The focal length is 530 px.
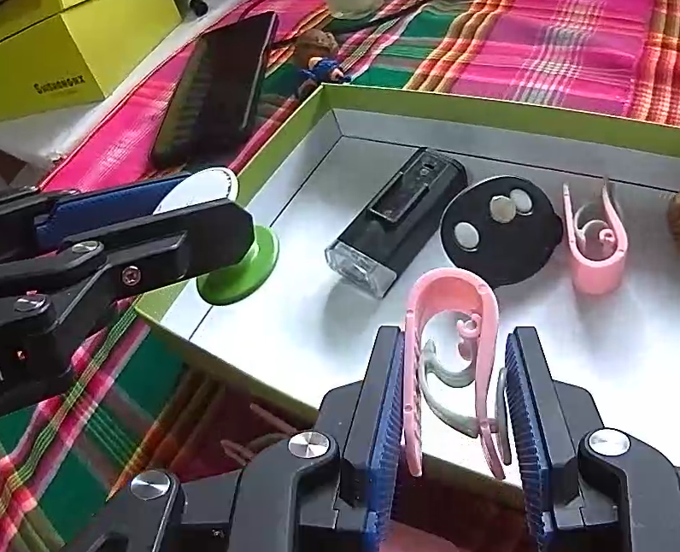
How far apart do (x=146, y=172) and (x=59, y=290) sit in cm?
24.4

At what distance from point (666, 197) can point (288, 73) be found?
0.259 meters

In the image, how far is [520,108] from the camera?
0.658ft

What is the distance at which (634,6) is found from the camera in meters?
0.281

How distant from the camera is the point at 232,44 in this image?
1.240 feet

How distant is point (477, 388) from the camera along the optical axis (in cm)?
10.6

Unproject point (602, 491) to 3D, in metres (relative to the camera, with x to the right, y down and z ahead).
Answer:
(0.038, 0.035, 0.069)

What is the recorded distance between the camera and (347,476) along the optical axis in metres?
0.080

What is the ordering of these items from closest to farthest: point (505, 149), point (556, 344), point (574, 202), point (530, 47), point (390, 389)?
1. point (390, 389)
2. point (556, 344)
3. point (574, 202)
4. point (505, 149)
5. point (530, 47)

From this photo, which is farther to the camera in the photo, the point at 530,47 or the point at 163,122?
the point at 163,122

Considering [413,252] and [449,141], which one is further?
[449,141]

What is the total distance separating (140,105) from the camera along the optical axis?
39.8 centimetres

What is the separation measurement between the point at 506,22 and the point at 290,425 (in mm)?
272

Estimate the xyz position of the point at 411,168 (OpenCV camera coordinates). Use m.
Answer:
(0.030, -0.045, 0.217)

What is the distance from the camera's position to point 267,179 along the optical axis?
24.2cm

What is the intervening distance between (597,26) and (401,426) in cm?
29.1

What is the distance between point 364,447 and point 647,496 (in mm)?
45

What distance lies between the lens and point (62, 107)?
1.545 feet

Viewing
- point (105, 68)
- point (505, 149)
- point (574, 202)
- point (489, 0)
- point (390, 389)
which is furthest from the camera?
point (105, 68)

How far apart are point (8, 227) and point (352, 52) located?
26.1 centimetres

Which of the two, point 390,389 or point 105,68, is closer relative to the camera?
point 390,389

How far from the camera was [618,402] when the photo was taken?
0.151 metres

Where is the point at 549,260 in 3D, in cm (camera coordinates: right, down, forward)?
(8.0, -0.5, 19.1)
